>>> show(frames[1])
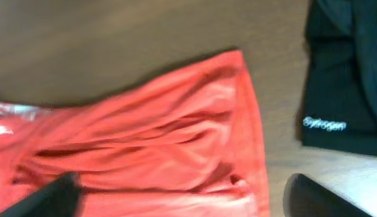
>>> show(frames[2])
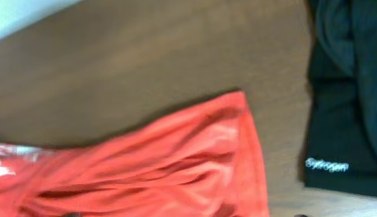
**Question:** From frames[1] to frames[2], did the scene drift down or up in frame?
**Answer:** Down.

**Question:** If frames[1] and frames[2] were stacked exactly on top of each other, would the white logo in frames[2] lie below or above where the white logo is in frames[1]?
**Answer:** Below.

